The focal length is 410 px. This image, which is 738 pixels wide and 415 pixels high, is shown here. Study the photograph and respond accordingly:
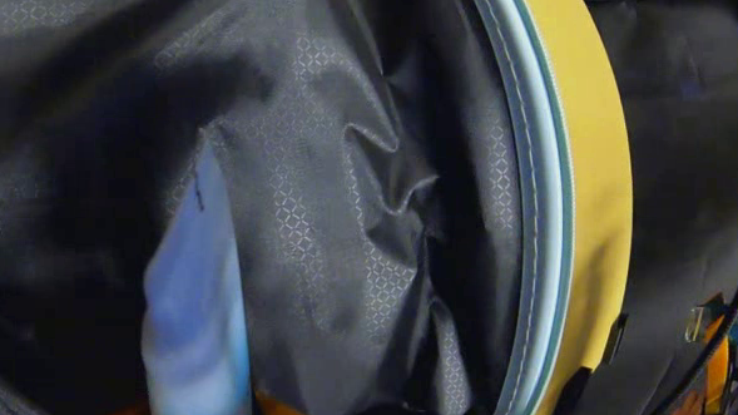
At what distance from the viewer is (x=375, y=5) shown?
16.3 cm

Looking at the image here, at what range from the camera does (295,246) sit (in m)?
0.16

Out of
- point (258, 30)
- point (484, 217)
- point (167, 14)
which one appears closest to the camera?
point (167, 14)

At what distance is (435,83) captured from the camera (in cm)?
16.8

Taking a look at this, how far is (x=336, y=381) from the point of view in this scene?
166 millimetres

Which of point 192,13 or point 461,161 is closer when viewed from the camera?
point 192,13

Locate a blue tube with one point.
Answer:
(197,341)

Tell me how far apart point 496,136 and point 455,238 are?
0.178 ft

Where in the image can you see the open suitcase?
(548, 153)

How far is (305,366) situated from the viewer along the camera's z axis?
6.23 inches

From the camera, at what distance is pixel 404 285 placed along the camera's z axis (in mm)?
182

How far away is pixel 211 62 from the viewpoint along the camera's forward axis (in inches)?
5.13

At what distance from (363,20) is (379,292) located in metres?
0.14

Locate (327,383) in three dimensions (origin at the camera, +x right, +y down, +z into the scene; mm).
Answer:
(-13, 89, 163)

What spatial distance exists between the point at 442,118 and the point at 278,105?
71mm

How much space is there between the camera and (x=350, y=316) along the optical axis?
6.73 inches

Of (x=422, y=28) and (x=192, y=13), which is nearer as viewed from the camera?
(x=192, y=13)

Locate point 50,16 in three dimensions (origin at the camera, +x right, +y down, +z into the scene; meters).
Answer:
(-0.106, -0.086, 0.096)

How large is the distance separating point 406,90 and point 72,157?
0.462ft
